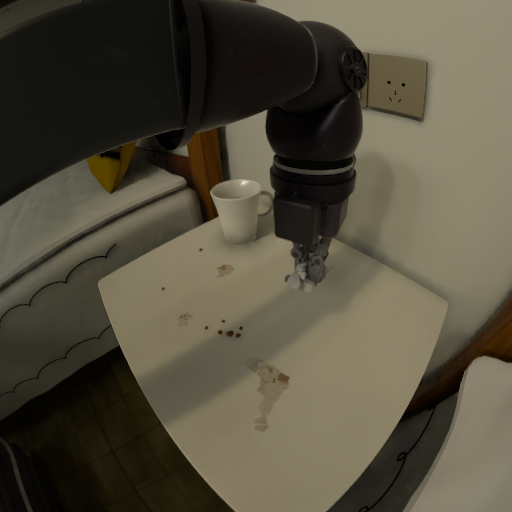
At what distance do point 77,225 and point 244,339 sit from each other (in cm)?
47.2

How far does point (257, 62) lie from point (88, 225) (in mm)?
537

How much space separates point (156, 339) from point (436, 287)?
44.1 cm

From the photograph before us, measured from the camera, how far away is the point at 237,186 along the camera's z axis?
40.8 cm

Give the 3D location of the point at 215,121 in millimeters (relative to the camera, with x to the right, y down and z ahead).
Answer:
(-17, -58, 86)

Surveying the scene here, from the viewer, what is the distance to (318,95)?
10.6 cm

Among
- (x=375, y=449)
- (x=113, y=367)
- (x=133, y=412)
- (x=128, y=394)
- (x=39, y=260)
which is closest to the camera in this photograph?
(x=375, y=449)

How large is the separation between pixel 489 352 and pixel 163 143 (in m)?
0.431

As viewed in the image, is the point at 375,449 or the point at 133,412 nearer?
the point at 375,449

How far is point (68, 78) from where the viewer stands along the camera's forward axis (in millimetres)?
37

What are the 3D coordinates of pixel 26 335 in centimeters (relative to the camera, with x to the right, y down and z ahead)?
(-58.9, 20.4, 35.1)

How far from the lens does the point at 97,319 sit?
1.664ft

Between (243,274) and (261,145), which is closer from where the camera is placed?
(243,274)

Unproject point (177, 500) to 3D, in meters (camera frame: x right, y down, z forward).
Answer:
(-0.215, 0.671, 0.342)

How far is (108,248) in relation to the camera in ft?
1.514

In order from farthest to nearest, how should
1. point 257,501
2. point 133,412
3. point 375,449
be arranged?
1. point 133,412
2. point 375,449
3. point 257,501

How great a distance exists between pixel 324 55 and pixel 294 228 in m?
0.118

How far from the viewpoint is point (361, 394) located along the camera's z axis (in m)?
0.199

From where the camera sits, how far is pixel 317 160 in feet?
0.443

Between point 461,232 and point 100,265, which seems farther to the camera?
point 100,265

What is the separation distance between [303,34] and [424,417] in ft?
1.634

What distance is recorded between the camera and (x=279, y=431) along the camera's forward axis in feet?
0.588

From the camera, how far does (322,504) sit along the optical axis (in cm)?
11.3
